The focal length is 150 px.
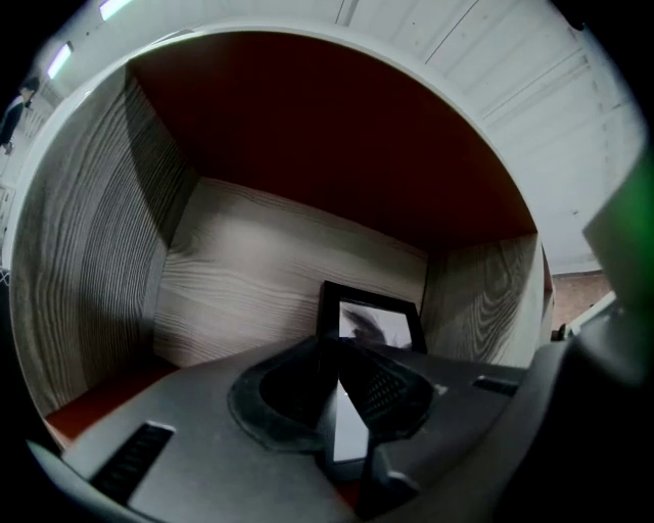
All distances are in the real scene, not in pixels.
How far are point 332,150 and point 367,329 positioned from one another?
0.15 metres

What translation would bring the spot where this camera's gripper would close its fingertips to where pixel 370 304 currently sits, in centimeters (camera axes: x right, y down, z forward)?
(3.4, -1.2, 3.3)

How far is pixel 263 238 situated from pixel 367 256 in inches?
4.29

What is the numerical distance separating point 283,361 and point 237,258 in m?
0.10

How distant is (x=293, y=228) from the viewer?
14.9 cm

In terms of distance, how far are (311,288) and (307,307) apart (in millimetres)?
19

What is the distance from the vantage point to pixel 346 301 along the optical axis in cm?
13.9

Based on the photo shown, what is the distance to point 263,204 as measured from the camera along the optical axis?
0.469 feet

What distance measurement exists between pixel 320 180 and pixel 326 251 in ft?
0.23

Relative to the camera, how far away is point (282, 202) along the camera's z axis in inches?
5.82

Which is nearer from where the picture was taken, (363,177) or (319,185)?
(363,177)

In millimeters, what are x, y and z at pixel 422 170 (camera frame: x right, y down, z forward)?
(56, -54, 74)

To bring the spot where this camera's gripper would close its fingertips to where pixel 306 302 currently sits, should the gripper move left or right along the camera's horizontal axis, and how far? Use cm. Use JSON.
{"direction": "left", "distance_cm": 2.8}

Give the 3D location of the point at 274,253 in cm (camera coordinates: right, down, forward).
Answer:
(-5.0, -0.7, 14.2)

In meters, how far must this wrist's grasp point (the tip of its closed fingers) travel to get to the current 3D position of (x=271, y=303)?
0.07

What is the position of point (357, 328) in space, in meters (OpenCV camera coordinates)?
(0.028, 0.062, 0.134)

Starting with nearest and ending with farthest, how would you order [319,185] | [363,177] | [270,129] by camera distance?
[270,129] → [363,177] → [319,185]

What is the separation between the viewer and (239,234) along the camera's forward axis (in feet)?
0.45

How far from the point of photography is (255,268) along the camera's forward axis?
136 mm

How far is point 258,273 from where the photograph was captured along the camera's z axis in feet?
0.45

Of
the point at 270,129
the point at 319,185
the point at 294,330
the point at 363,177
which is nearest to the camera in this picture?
the point at 270,129

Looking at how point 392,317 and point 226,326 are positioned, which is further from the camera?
point 392,317

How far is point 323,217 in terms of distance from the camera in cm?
15.7

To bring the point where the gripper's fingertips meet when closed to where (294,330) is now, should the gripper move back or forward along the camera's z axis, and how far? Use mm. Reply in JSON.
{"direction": "forward", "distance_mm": 28}

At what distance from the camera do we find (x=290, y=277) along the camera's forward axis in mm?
143

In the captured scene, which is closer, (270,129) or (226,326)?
(270,129)

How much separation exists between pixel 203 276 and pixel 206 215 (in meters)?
0.06
